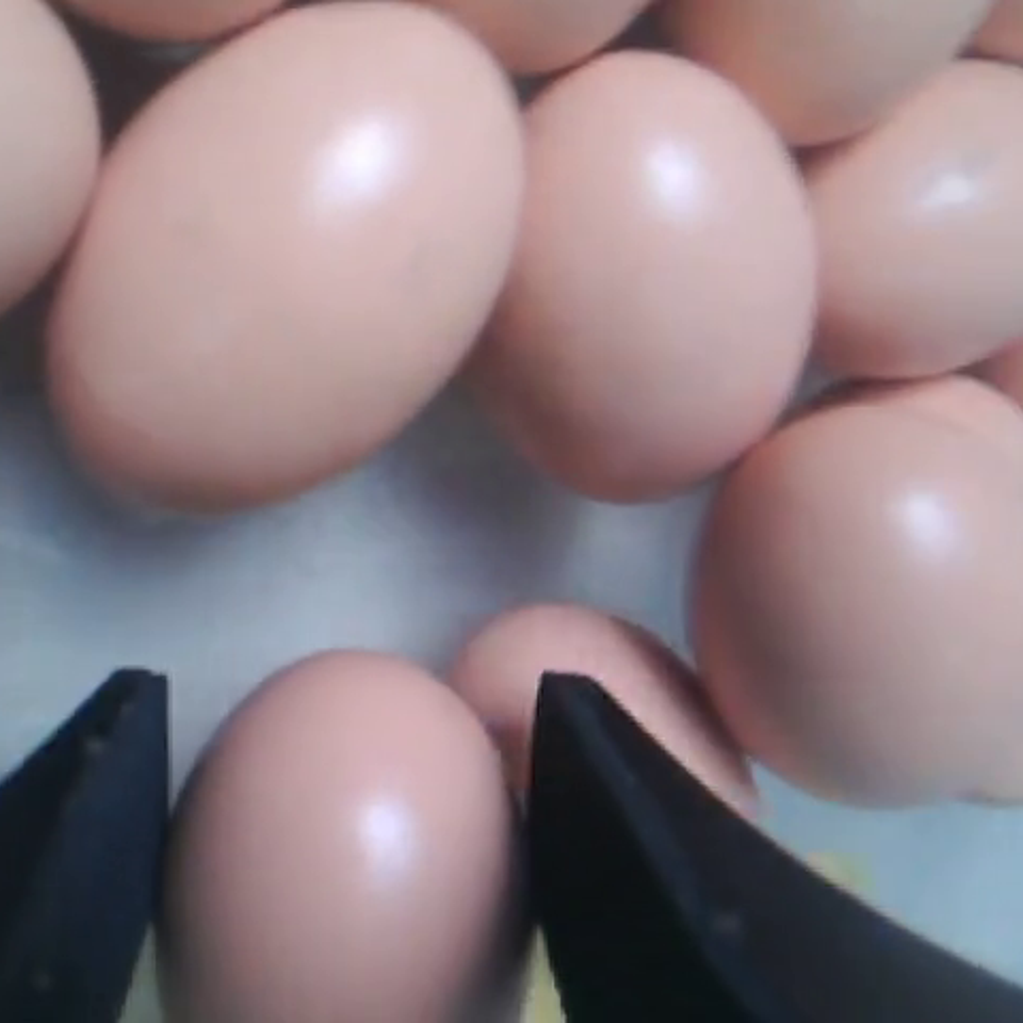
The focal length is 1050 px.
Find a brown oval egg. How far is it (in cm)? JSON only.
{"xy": [344, 857], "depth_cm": 9.8}
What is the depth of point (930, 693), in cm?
11.6
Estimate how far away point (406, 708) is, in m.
0.110
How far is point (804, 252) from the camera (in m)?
0.124
